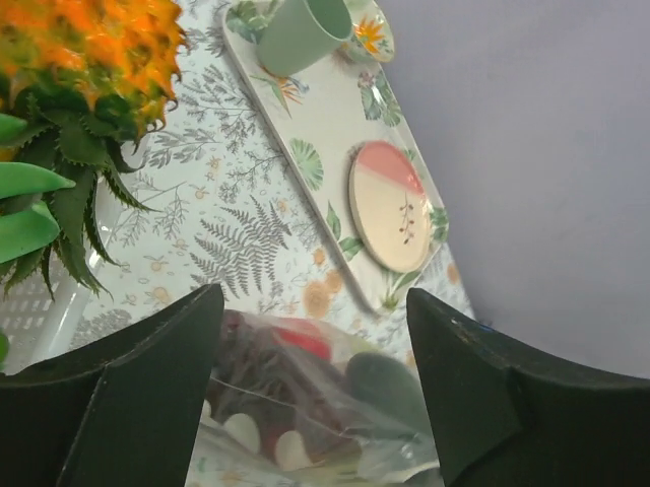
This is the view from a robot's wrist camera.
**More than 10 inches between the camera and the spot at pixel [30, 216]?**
No

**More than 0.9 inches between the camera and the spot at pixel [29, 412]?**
Yes

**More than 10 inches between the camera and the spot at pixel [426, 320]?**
No

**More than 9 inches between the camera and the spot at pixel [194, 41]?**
Yes

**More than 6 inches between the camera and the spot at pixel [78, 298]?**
Yes

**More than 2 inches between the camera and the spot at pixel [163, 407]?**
Yes

